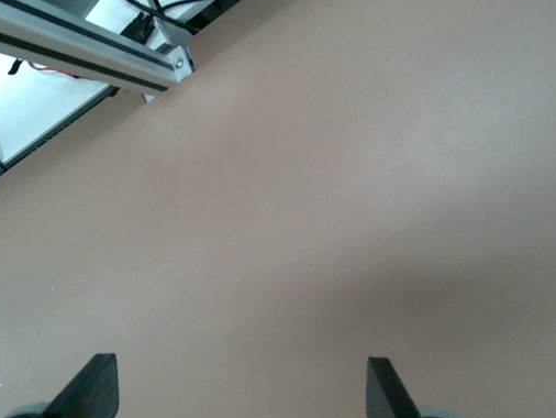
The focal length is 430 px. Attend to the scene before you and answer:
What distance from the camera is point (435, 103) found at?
425mm

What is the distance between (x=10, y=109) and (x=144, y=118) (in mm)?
247

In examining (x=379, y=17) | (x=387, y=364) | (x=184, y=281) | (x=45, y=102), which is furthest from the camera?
(x=45, y=102)

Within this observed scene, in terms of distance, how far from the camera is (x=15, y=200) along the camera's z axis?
0.645 m

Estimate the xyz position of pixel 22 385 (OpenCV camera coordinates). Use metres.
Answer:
(-0.411, 0.284, 0.671)

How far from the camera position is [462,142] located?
419 millimetres

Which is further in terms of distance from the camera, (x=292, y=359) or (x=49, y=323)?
(x=49, y=323)

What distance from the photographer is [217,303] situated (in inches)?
20.91

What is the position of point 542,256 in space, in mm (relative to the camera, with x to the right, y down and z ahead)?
(250, 45, 401)

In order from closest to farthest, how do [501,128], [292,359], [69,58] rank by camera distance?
1. [69,58]
2. [501,128]
3. [292,359]

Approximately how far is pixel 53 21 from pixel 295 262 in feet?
1.081

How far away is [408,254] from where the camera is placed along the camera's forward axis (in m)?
0.445

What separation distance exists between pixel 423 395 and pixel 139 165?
438 mm

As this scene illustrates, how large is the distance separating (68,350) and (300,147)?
46.5 centimetres

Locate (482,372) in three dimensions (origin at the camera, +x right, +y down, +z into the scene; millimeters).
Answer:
(207, 165, 427)

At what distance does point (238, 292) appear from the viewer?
0.519 m

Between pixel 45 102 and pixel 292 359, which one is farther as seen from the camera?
pixel 45 102

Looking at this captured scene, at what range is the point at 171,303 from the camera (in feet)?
1.824

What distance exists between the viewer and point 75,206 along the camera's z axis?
0.603 meters

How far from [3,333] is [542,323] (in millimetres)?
754

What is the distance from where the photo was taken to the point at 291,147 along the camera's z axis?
0.482 metres

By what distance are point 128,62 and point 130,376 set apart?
0.420m

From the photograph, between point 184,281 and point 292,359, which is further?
point 184,281
